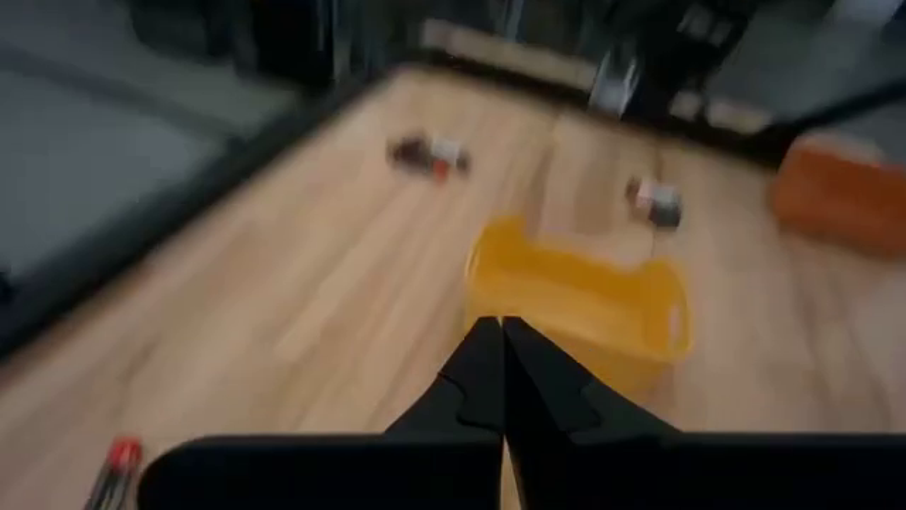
lateral correction for the yellow tray located at column 612, row 312:
Right.
estimated depth of the yellow tray located at column 612, row 312:
37.2cm.
